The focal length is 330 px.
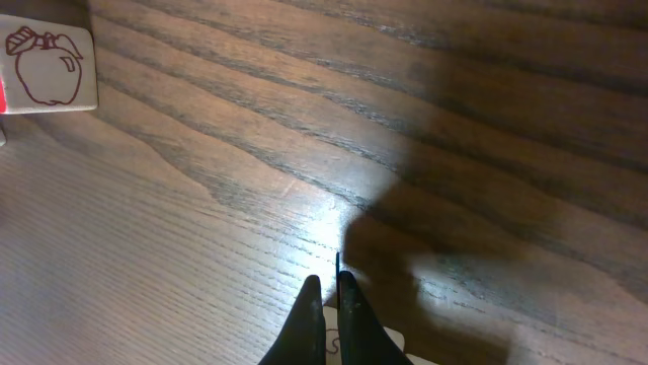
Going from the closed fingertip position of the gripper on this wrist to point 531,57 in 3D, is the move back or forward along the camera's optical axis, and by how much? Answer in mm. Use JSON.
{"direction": "back", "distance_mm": 18}

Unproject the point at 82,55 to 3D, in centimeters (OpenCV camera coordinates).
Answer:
(-8.9, -4.7, 12.1)

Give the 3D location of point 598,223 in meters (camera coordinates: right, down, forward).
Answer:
(0.068, 0.010, 0.080)

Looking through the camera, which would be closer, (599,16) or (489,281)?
(599,16)

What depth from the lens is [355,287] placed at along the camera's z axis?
8.2cm

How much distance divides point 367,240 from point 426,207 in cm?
2.2

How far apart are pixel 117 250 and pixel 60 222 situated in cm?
3.9

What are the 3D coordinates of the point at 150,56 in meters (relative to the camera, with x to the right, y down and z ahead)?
(-0.061, -0.044, 0.116)

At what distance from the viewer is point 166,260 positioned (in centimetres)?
13.9

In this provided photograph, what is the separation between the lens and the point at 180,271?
5.42 inches

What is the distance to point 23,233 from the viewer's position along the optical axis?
0.574 feet

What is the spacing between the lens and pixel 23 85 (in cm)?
10.6

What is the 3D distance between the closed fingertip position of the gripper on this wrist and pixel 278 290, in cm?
3.1

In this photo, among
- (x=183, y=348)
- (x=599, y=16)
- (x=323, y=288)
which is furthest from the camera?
(x=183, y=348)

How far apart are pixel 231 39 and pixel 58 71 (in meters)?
0.07

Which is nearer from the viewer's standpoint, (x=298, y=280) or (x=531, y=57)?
(x=531, y=57)

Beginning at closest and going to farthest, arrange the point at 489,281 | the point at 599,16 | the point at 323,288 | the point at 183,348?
the point at 599,16 → the point at 489,281 → the point at 323,288 → the point at 183,348

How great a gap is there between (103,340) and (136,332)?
0.03 meters

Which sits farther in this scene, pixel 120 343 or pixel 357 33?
pixel 120 343

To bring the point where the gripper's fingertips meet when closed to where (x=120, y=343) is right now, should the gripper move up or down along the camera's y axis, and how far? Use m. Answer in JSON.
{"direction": "down", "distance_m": 0.048}

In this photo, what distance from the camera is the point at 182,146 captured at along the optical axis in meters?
0.12

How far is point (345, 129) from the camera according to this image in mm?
97

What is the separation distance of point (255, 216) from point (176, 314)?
69 millimetres

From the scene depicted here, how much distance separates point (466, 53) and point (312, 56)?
0.04m

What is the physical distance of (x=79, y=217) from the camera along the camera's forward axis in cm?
15.4

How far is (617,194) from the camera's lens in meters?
0.08

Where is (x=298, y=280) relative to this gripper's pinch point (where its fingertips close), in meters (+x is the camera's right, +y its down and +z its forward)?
(-0.008, 0.001, 0.022)
